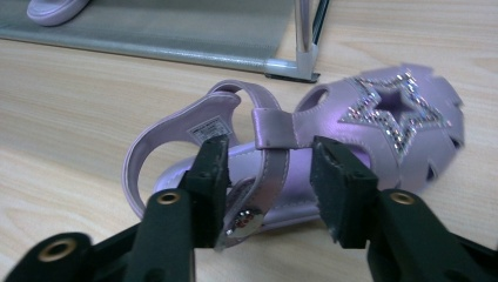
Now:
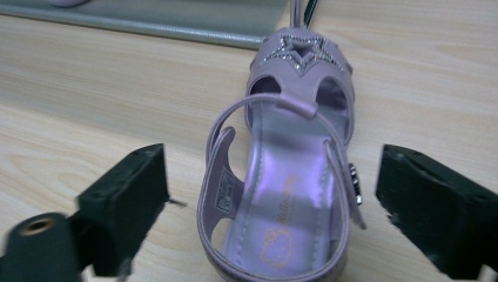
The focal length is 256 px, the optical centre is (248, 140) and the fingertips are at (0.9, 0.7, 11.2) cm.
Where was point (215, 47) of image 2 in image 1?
[212, 70]
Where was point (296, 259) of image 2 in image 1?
out of view
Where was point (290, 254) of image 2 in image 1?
out of view
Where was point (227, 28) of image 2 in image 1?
[224, 46]
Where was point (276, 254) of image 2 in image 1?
out of view
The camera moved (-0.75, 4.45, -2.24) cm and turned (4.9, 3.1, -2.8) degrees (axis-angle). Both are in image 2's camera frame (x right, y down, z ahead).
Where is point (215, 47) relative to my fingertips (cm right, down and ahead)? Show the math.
Match in image 1: (212, 70)
Lens distortion: small
Corrected for the turn = (212, 70) rotated by (-4.9, -3.1, 2.8) degrees = (202, 91)
Shift in y = 91 - 47 = 44 px
Pixels from centre = 91 - 140 = -49 px
Depth = (focal length · move down - pixels from centre · move ahead) / shift = (256 · 4.45 - (-49) · (-2.24)) / 44 = (1139.2 - 109.76) / 44 = 1029.44 / 44 = 23.4 cm
Right of the camera = (x - centre x) · depth / focal length = (215 - 248) · 23.4 / 256 = -3.0 cm
Down from the camera = (y - centre y) · depth / focal length = (47 - 140) · 23.4 / 256 = -8.5 cm
From the fingertips = (right, down, depth) - fingertips = (-3.0, -8.5, 23.4) - (0.9, 0.7, 11.2) = (-3.9, -9.2, 12.2) cm
Between the fingers? no
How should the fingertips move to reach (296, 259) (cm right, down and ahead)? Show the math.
Match in image 1: out of view, so can't triangulate
Depth ≈ 12.6 cm
Right of the camera = (x - centre x) · depth / focal length = (296 - 248) · 12.6 / 256 = 2.4 cm
Down from the camera = (y - centre y) · depth / focal length = (259 - 140) · 12.6 / 256 = 5.9 cm
From the fingertips = (right, down, depth) - fingertips = (2.4, 5.9, 12.6) - (0.9, 0.7, 11.2) = (1.5, 5.2, 1.4) cm
Between the fingers? no
